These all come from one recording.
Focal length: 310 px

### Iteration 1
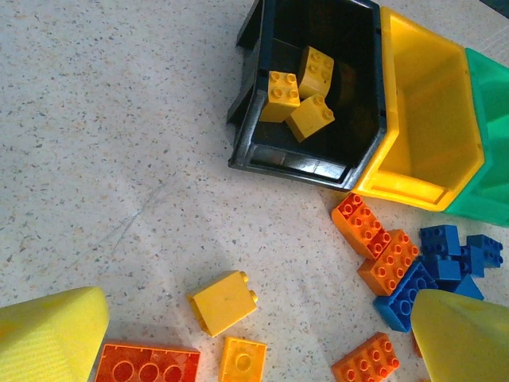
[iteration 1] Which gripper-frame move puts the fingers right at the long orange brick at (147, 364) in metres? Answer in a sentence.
I'd say 0.072 m to the left, 0.120 m down and 0.058 m forward.
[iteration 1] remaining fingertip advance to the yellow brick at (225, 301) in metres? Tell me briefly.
0.093 m ahead.

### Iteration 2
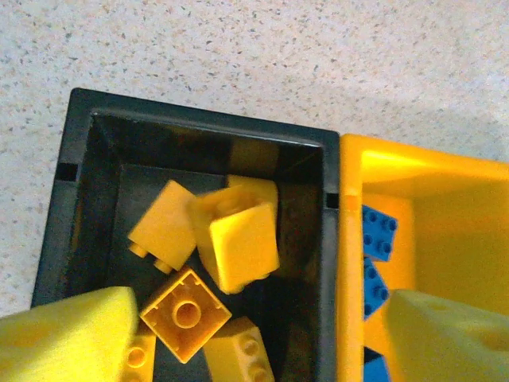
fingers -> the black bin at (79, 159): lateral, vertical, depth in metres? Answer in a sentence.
The move is 0.069 m to the left, 0.030 m up and 0.042 m forward.
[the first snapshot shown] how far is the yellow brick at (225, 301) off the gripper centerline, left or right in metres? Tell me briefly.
Around 0.024 m to the left.
